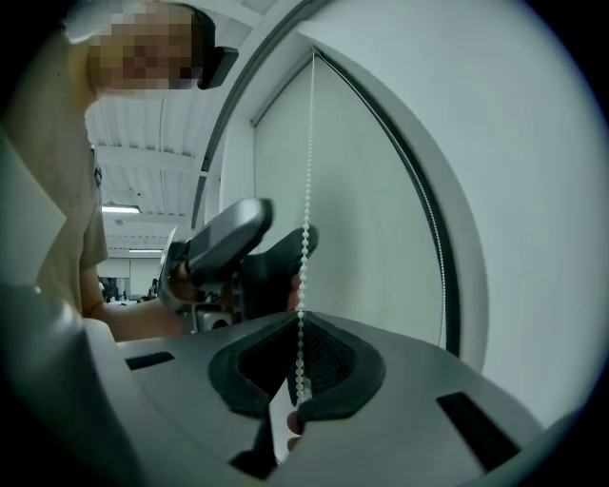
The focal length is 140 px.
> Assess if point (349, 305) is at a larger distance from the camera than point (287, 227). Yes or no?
no
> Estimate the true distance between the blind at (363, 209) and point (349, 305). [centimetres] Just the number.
28.2
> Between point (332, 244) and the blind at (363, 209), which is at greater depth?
point (332, 244)
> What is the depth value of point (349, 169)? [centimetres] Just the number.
41.7
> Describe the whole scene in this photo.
A wrist or hand-held camera looks along a grey gripper with dark pads towards a pale window covering and a white wall. A person with a blurred face stands on the left, near a second grey and black device. Behind them is a room with a white ceiling and bright strip lights.
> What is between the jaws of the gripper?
A beaded chain runs down between the gripper's jaws.
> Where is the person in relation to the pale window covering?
The person is to the left of the pale window covering.
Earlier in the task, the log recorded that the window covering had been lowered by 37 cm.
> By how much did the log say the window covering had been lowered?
The log said it had been lowered by 37 cm.
